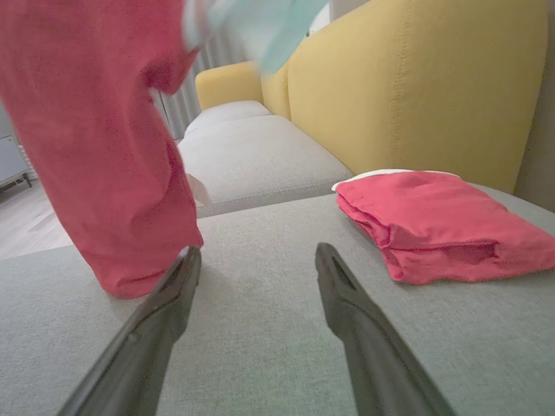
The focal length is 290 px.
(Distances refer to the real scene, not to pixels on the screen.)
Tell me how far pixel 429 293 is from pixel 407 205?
0.091 m

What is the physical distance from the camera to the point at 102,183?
20.7cm

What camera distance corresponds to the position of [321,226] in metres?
0.352

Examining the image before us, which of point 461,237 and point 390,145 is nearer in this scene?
point 461,237

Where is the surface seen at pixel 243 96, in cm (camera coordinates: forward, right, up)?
(262.3, -30.8, 99.6)

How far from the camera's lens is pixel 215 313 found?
23.2cm

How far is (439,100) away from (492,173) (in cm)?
20.3

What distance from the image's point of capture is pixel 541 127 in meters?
0.568

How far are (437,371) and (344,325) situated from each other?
0.476 feet

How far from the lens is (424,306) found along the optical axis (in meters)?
0.224

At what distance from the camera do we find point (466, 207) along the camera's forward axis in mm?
285

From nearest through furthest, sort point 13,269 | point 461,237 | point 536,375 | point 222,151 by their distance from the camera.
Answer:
point 536,375, point 461,237, point 13,269, point 222,151

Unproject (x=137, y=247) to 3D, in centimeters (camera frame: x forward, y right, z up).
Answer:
(23.9, -12.2, -3.4)

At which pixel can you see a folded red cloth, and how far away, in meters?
(450, 225), 0.265 meters

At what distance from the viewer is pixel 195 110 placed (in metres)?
3.413

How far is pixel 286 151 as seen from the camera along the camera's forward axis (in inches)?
30.31

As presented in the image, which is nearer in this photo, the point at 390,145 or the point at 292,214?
the point at 292,214

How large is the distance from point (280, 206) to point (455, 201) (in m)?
0.232

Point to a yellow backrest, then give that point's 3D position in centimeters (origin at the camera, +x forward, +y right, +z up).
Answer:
(404, 87), at (52.9, 22.1, 20.9)
